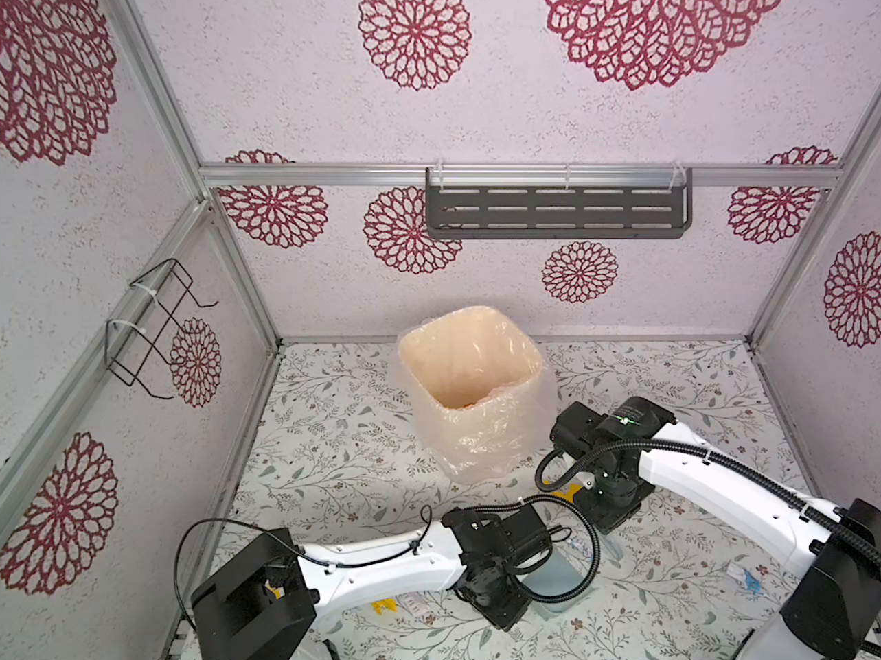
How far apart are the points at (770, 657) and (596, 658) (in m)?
0.286
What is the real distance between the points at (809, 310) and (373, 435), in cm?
96.1
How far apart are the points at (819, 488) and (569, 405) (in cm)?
71.2
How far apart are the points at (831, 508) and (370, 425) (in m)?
0.840
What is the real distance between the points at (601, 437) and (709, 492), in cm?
12.5
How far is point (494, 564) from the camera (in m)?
0.591
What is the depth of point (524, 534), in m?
0.646
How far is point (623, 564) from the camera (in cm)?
89.3
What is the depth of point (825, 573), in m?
0.420
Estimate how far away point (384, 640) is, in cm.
81.6
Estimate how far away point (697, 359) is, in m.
1.205
